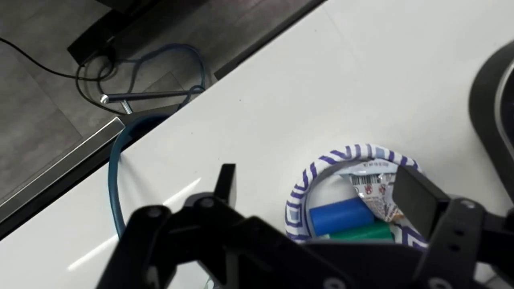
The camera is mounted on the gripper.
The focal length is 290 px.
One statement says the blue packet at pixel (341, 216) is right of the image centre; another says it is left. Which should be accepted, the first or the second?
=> the first
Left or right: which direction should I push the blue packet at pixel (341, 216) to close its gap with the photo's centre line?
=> left
